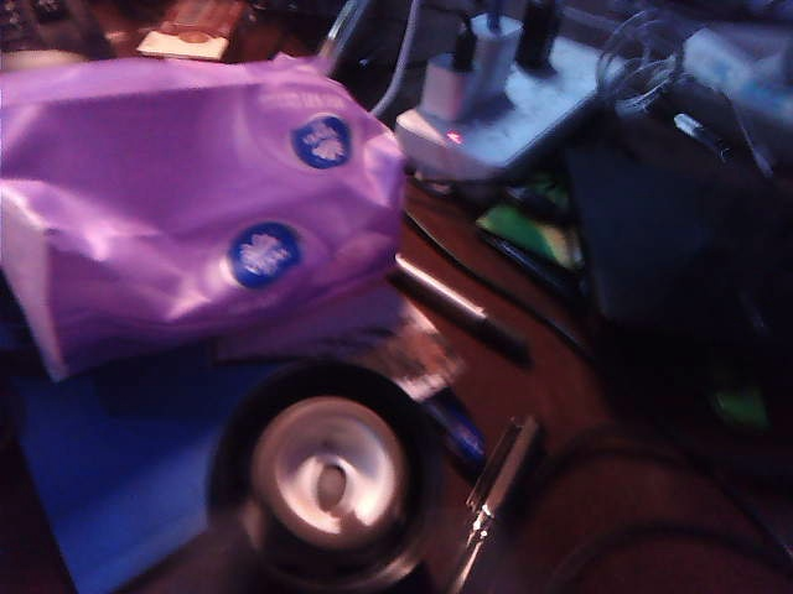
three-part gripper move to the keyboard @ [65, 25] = left 7.9 in, up 1.7 in, forward 12.1 in
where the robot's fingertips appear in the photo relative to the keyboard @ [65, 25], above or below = below
